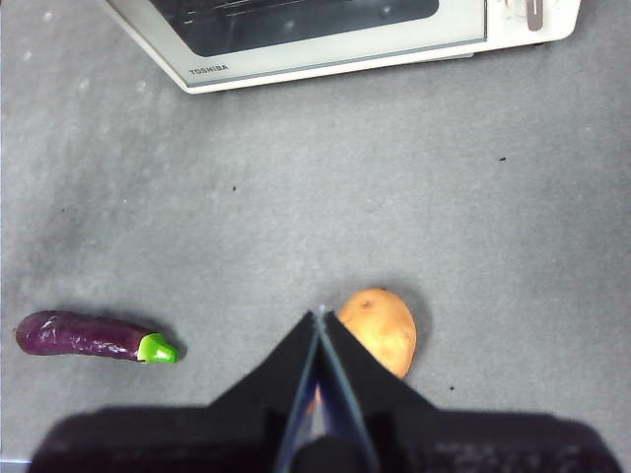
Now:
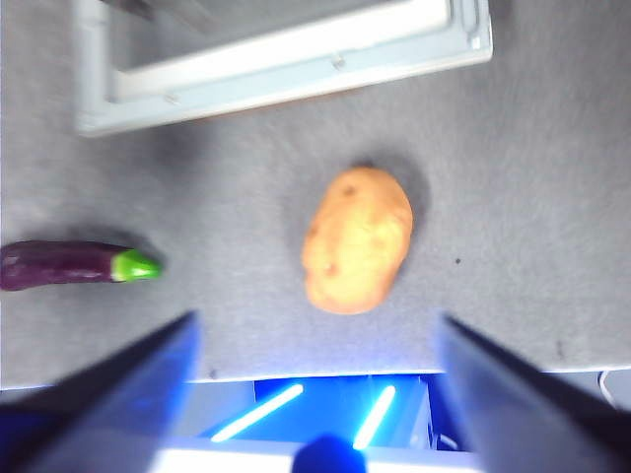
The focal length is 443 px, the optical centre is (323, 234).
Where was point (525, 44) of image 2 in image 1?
[516, 218]
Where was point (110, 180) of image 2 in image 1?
[154, 271]
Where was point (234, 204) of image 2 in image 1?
[259, 307]
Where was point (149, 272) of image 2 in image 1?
[168, 357]
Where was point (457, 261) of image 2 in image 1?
[452, 388]
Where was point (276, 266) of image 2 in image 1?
hidden
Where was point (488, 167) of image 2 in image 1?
[483, 308]
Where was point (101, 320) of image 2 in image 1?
[105, 399]
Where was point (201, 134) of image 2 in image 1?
[243, 245]
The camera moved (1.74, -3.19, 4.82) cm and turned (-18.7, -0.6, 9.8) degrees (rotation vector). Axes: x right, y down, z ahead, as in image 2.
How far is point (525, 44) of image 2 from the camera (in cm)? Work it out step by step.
In image 1: (516, 218)
Lens distortion: small
With the camera's turn undone = (516, 218) rotated by (18.7, 0.6, -9.8) degrees = (519, 29)
Parallax in y = 29 − 44 = -15 px
Pixels from centre = 29 − 234 = -205 px
Depth = (focal length × move down − pixels from centre × move ahead) ÷ parallax = (443 × (-3.19) − (-205) × 4.82) ÷ (-15) = (-1413.17 − (-988.1)) ÷ (-15) = -425.07 ÷ (-15) = 28.3 cm
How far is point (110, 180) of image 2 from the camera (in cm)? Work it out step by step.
In image 1: (154, 271)
Lens distortion: small
With the camera's turn undone = (154, 271) rotated by (18.7, 0.6, -9.8) degrees = (153, 154)
Parallax in x = 153 − 110 = 43 px
Pixels from centre = 153 − 323 = -170 px
Depth = (focal length × move right − pixels from centre × move ahead) ÷ parallax = (443 × 1.74 − (-170) × 4.82) ÷ 43 = (770.82 − (-819.4)) ÷ 43 = 1590.22 ÷ 43 = 37.0 cm
